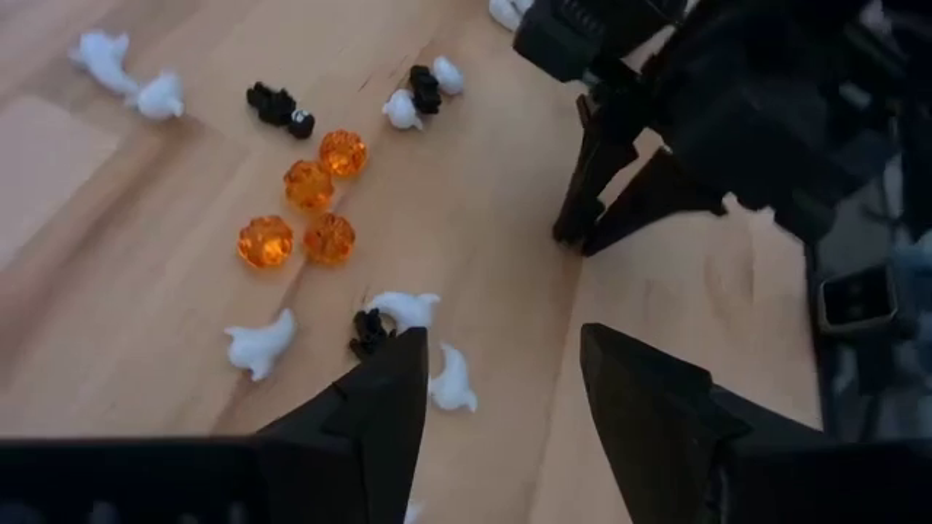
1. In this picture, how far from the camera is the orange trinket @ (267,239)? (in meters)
0.203 meters
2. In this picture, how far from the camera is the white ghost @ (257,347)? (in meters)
0.187 meters
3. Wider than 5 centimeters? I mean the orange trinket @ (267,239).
Nope
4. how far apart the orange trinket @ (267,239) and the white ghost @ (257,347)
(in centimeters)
4.7 centimeters
